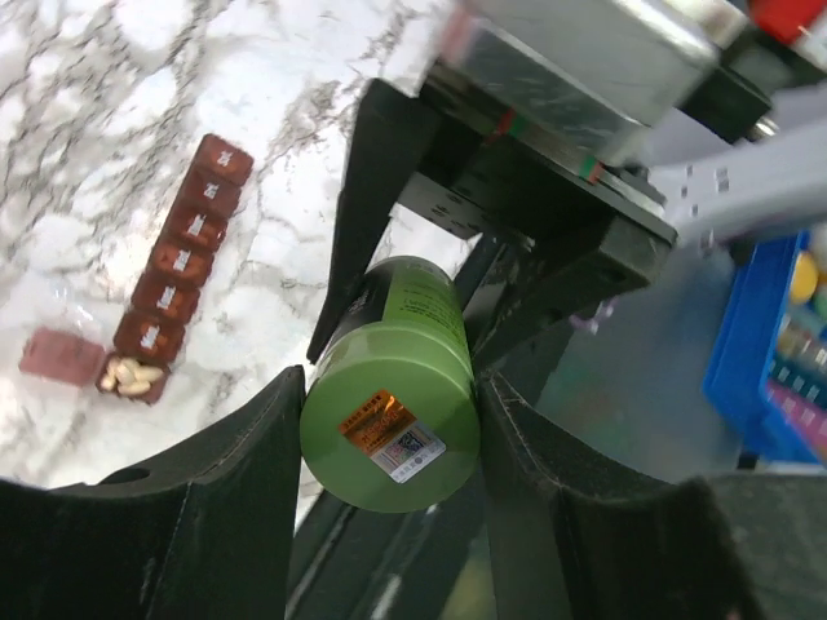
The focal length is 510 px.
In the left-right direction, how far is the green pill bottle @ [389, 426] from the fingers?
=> 0.1 centimeters to the left.
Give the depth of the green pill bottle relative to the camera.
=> 13.6 centimeters.
